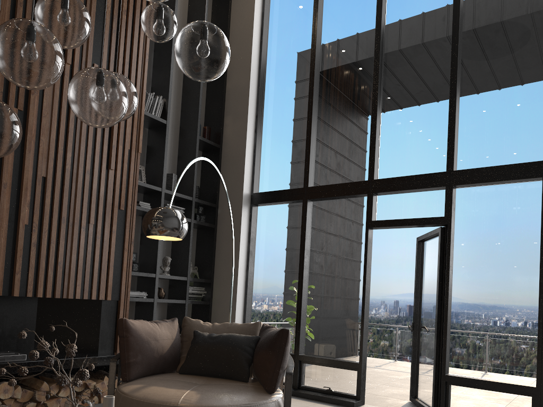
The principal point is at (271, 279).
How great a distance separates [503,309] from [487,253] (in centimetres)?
57

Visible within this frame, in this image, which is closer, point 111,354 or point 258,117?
point 111,354

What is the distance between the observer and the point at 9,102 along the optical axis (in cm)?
392

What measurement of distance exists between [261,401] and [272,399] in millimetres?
141

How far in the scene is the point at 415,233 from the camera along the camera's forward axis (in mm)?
22580

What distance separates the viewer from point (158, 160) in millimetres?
5589

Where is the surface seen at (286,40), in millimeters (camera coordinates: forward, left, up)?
(6185, -201, 3187)

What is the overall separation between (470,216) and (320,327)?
2.07 metres

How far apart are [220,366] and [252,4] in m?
5.00

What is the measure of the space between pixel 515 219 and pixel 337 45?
305cm

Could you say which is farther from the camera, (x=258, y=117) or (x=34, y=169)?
(x=258, y=117)

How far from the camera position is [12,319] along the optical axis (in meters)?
4.44

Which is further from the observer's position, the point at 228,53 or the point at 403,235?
the point at 403,235

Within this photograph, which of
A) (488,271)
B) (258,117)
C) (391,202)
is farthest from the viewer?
(258,117)

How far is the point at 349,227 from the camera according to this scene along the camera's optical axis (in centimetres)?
544

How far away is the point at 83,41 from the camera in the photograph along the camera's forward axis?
216 centimetres

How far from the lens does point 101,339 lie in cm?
474

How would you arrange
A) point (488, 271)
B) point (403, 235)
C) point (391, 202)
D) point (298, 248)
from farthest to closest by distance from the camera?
point (403, 235), point (298, 248), point (391, 202), point (488, 271)

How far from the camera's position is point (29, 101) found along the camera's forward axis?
4059mm

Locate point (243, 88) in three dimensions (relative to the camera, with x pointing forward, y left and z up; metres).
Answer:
(6.21, 0.37, 2.55)

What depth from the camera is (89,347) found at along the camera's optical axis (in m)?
4.70

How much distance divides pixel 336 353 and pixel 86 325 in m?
2.76

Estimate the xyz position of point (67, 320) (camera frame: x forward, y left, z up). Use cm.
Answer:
(467, 206, -42)
